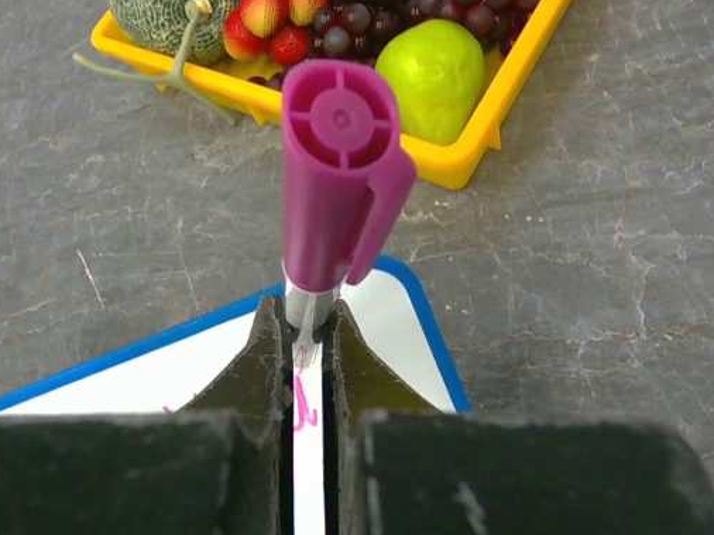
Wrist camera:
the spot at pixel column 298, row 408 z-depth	22.2 cm
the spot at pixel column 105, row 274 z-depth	44.0 cm
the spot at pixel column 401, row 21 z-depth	40.6 cm
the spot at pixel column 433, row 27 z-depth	35.3 cm
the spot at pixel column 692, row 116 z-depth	35.5 cm
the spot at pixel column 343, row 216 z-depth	6.4 cm
